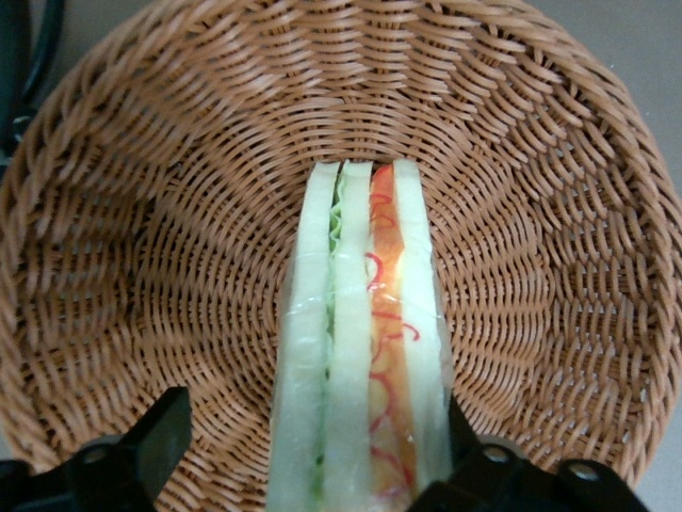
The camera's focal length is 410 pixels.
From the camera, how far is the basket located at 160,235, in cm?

20.0 cm

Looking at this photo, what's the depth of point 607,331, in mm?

196 mm

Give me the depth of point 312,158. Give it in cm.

20.2 cm

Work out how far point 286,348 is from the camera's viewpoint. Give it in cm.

13.0 cm

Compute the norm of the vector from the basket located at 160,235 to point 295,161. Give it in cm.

7.5 cm

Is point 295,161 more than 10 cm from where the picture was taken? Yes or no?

yes

